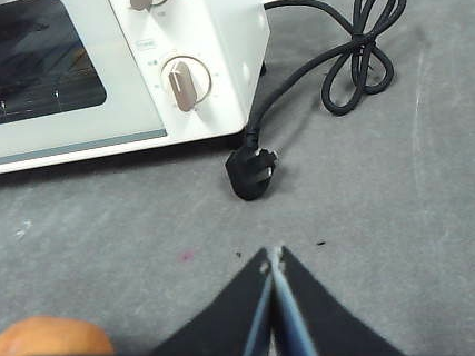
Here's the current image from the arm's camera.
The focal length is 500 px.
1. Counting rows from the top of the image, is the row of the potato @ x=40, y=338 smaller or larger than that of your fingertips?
Larger
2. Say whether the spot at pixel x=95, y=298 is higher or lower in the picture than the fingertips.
Lower
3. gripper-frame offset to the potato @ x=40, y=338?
Left 4.0 in / down 3.1 in / forward 2.5 in
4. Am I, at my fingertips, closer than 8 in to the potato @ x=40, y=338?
Yes
